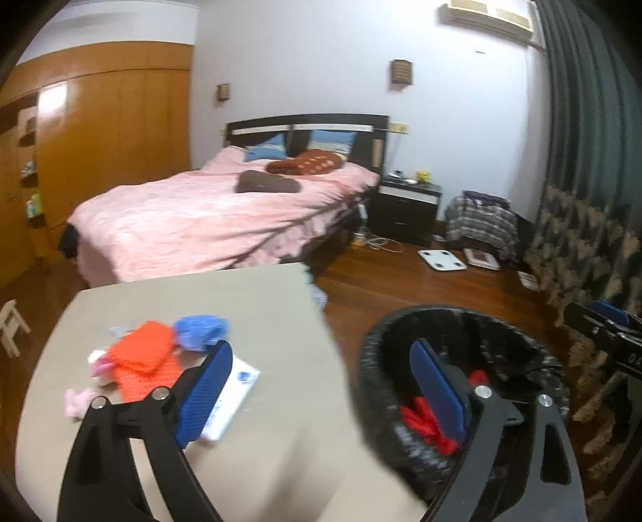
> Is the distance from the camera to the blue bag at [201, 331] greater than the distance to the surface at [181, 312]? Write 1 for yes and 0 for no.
0
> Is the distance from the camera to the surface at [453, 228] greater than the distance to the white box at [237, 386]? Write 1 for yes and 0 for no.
1
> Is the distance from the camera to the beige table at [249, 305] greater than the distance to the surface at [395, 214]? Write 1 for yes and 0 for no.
0
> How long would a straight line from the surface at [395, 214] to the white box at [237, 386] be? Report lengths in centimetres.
Roughly 180.4 centimetres
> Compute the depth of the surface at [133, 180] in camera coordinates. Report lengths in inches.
Roughly 89.0 inches
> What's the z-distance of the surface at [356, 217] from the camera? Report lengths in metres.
Roughly 1.693 metres
